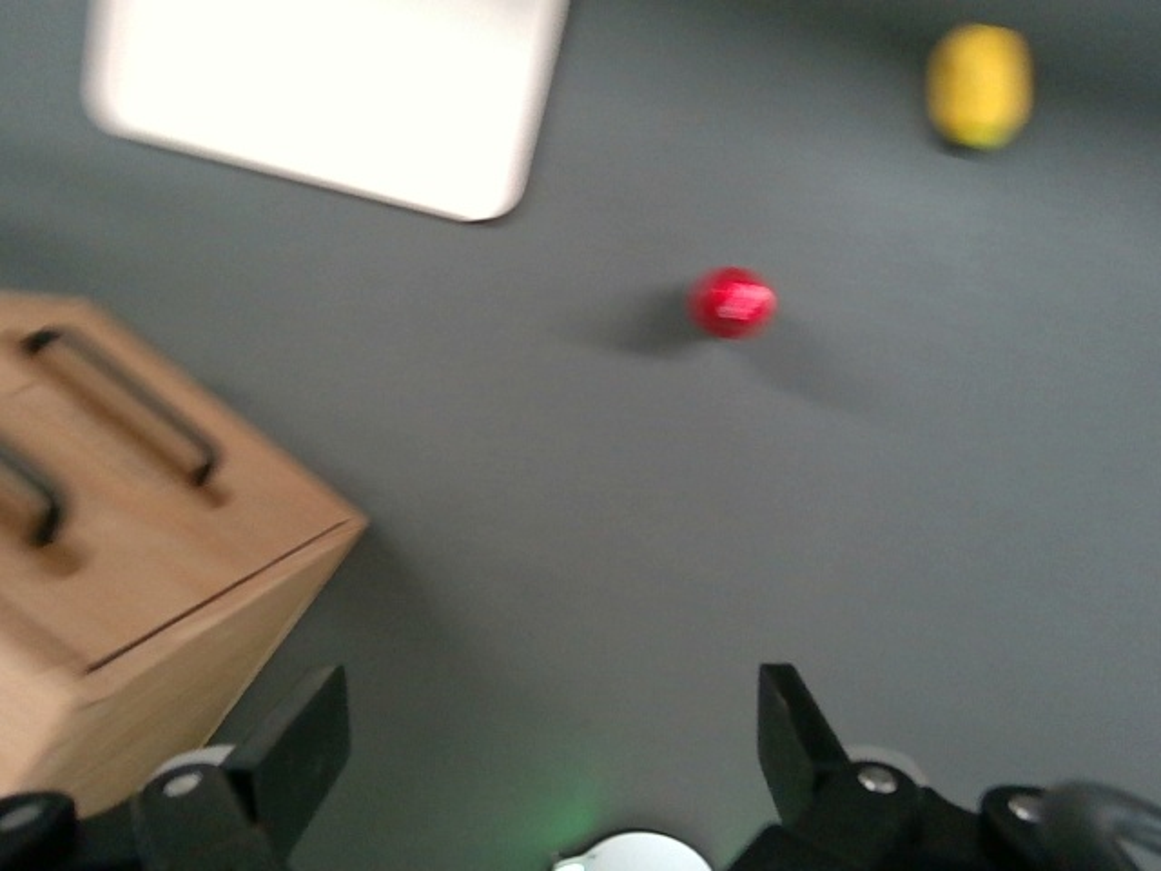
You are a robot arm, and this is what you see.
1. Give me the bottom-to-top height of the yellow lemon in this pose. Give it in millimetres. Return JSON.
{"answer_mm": 28}
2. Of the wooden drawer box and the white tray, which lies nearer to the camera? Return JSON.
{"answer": "wooden drawer box"}
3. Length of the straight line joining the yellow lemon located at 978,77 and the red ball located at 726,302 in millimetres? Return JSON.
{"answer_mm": 289}
